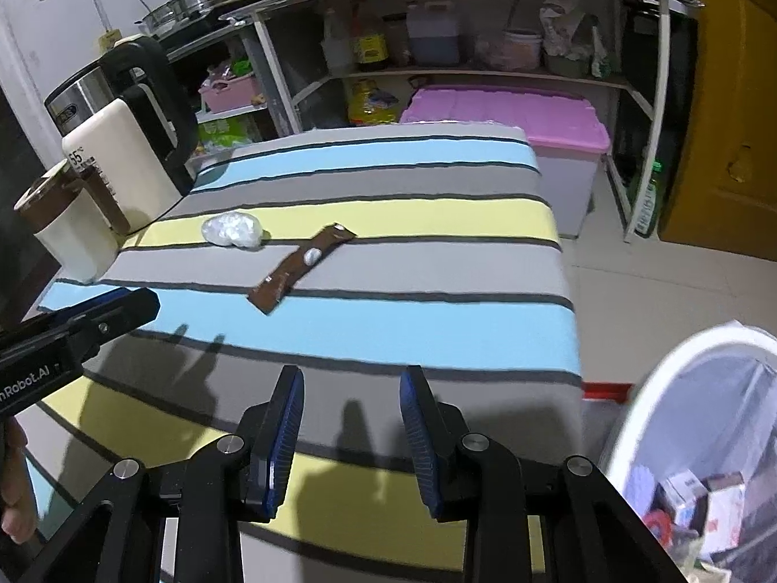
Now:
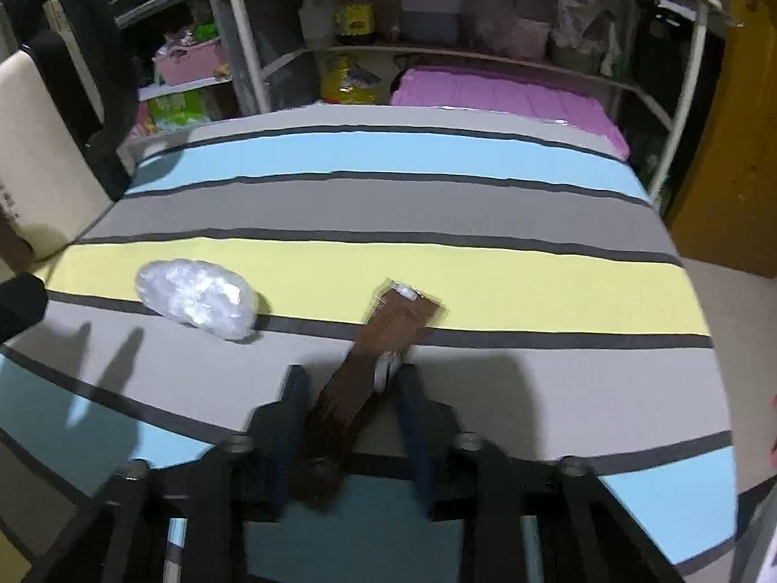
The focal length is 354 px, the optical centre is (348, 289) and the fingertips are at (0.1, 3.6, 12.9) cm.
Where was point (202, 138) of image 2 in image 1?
[241, 155]
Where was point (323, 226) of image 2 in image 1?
[304, 198]
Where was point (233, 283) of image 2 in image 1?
[250, 219]
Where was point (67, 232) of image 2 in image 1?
[151, 214]
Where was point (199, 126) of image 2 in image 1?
[240, 147]
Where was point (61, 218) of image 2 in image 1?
[147, 204]
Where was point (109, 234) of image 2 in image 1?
[180, 213]
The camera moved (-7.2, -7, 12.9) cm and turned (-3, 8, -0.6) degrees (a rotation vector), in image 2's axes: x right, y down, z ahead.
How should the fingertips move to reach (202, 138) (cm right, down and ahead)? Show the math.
Same point in image 1: (241, 155)
Lens distortion: too large to triangulate
Estimated depth ≈ 26.5 cm
Right of the camera ≈ -12.6 cm
Down from the camera ≈ -13.0 cm
Offset = (right, down, depth) − fingertips = (-12.6, -13.0, 26.5) − (0.1, 3.6, 12.9) = (-12.7, -16.6, 13.6) cm
If I closed now, would that point be between the fingertips? no
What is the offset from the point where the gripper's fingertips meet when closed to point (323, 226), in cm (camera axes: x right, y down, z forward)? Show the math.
Same point in image 1: (304, 198)
Lens distortion: small
Corrected for the turn = (304, 198) rotated by (3, -8, 0.6) degrees = (253, 174)
Disparity in x = 253 − 323 = -70 px
Pixels from centre = 253 − 348 = -95 px
Depth = (focal length × move right − pixels from centre × move ahead) / disparity = (354 × (-7.2) − (-95) × 12.9) / (-70) = (-2548.8 − (-1225.5)) / (-70) = -1323.3 / (-70) = 18.9 cm
Right of the camera = (x − centre x) × depth / focal length = (323 − 348) × 18.9 / 354 = -1.3 cm
Down from the camera = (y − centre y) × depth / focal length = (226 − 289) × 18.9 / 354 = -3.4 cm
Offset = (right, down, depth) − fingertips = (-1.3, -3.4, 18.9) − (0.1, 3.6, 12.9) = (-1.4, -7.0, 6.0) cm
If I closed now, would that point be between the fingertips? no
